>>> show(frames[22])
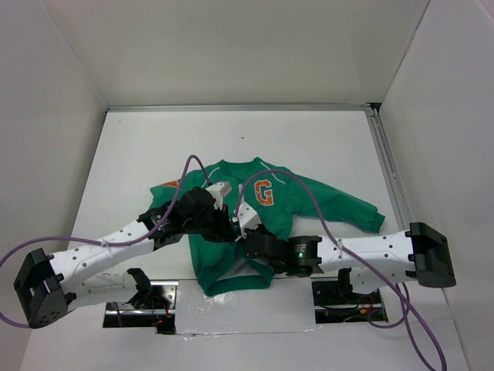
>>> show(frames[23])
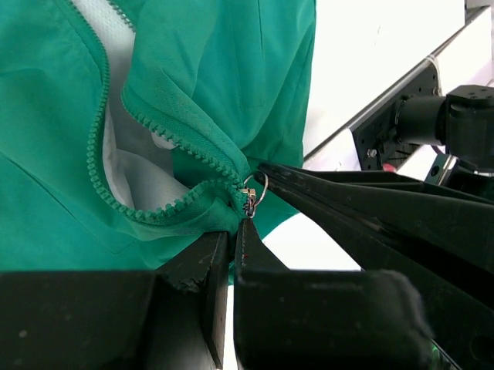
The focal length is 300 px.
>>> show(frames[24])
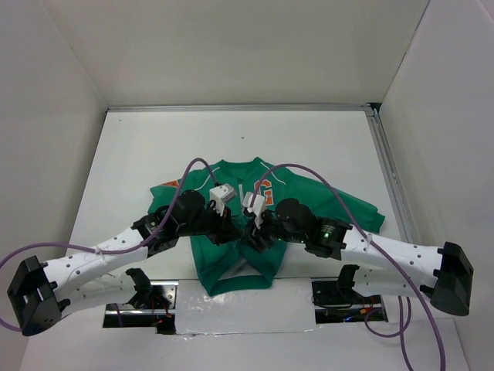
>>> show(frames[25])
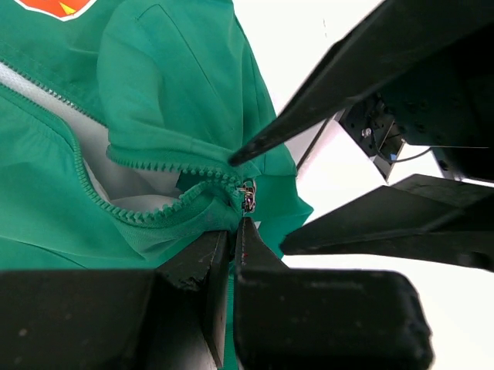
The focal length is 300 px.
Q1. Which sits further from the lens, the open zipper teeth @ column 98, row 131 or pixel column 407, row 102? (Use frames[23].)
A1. Pixel column 407, row 102

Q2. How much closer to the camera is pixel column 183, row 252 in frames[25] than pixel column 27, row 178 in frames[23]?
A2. 8.5 cm

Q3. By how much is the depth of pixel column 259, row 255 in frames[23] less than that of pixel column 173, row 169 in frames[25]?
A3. 4.5 cm

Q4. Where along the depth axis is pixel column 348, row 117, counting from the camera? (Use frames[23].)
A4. 37.4 cm

